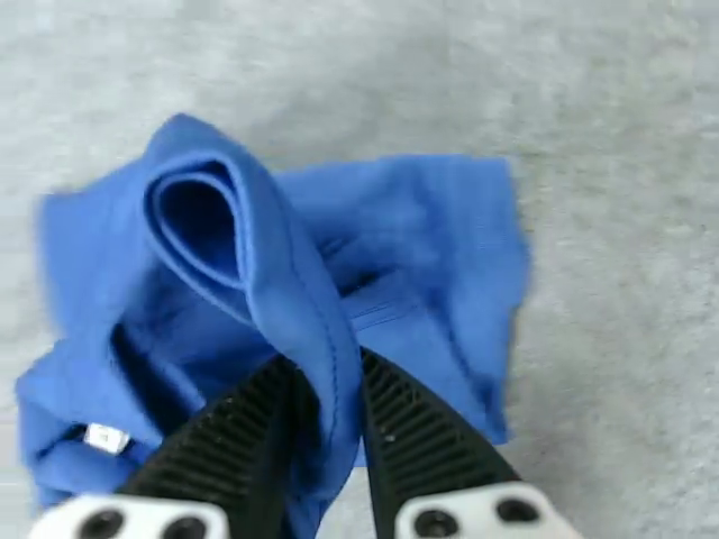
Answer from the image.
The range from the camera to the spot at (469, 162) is 19.5 cm.
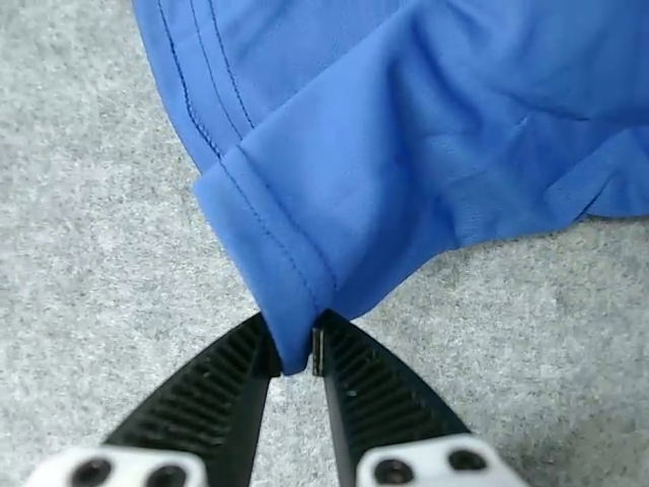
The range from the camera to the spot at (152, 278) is 18.7 cm.
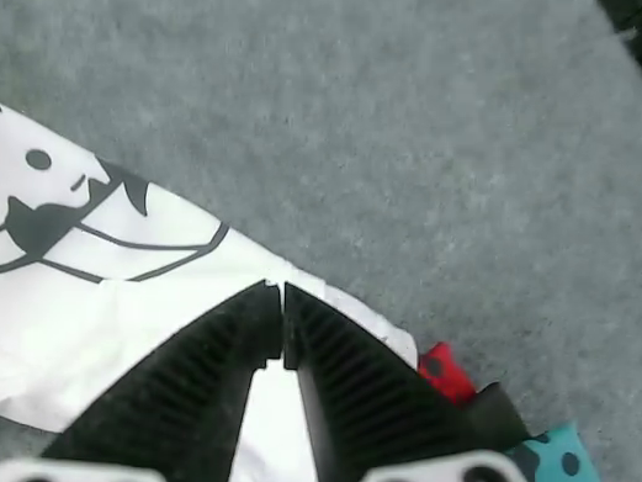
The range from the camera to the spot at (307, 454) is 27.6 cm.
